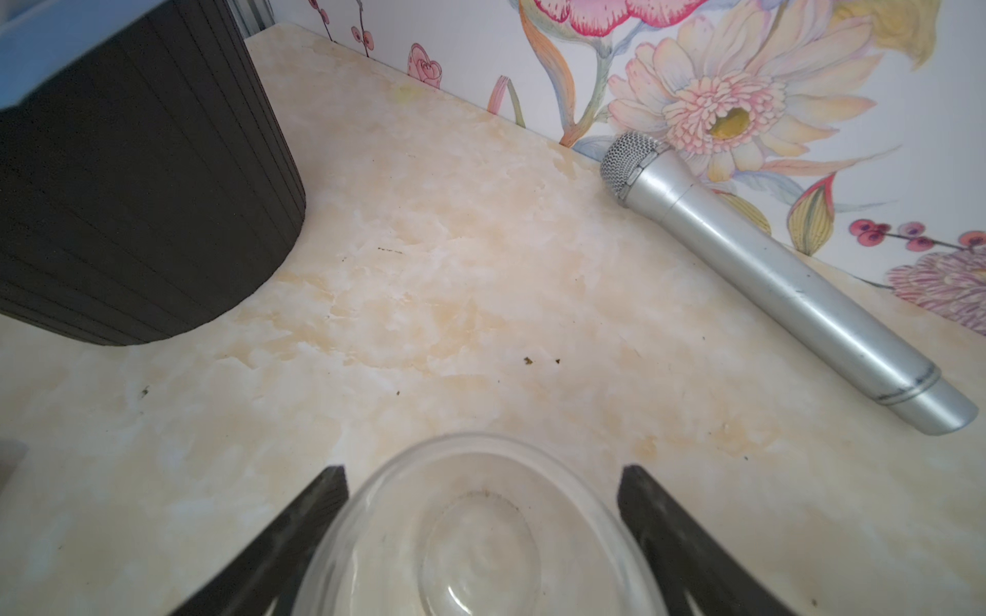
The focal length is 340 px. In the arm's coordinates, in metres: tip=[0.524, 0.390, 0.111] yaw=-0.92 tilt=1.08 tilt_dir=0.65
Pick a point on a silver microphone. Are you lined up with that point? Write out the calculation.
Silver microphone: at (648, 176)
Spot straight below the gripper: (481, 519)
Gap right in the picture: about 0.114 m
Gap up in the picture: about 0.187 m
Picture right, in the arm's axes = (cos(yaw), sin(yaw)) = (cos(-0.92), sin(-0.92)) = (0.606, -0.796)
Picture up, in the arm's axes = (-sin(yaw), cos(yaw)) = (0.796, 0.606)
Move = gap right * picture right + gap up * picture up = 0.114 * (0.606, -0.796) + 0.187 * (0.796, 0.606) = (0.218, 0.023) m
New position = tip + move = (0.524, 0.390) + (0.218, 0.023) = (0.742, 0.413) m
Length of the move = sqrt(0.218^2 + 0.023^2) = 0.219 m
Lined up (within 0.02 m)? 0.219 >= 0.02, so no
